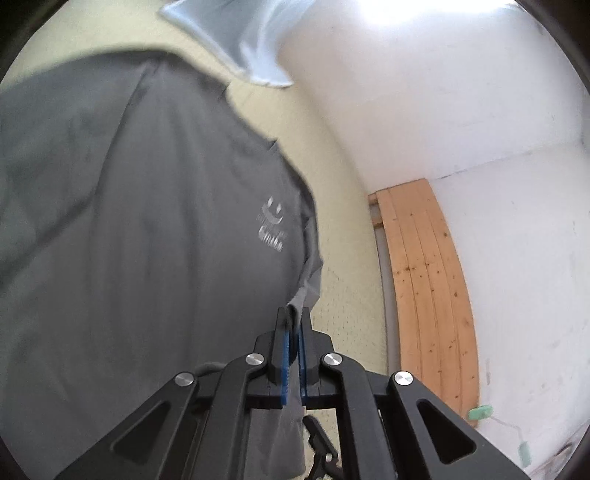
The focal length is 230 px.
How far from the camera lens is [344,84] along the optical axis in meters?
0.894

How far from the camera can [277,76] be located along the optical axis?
24.98 inches

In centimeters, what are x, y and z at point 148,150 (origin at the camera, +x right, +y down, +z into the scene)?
(-17.0, -12.5, 21.3)

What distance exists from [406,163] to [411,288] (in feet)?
2.626

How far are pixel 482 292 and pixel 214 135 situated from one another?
126.8 centimetres

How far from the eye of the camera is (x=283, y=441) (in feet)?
0.872

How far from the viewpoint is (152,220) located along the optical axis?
20.5 cm

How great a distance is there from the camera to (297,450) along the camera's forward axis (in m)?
0.282

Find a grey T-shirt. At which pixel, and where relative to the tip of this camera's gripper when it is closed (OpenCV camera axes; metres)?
[129, 222], offset (-0.158, -0.067, 0.051)

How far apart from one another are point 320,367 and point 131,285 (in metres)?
0.185

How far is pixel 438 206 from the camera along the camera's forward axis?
1152 mm

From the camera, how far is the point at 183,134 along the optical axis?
0.864 feet

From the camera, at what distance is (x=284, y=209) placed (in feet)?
1.460

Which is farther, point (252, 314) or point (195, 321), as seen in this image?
point (252, 314)

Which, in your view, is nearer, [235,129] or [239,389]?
[239,389]

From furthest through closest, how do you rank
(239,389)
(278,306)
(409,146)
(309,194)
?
1. (409,146)
2. (309,194)
3. (278,306)
4. (239,389)

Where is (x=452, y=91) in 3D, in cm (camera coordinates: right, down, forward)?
(90.0, -90.7, 76.5)

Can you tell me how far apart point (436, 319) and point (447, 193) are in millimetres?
839
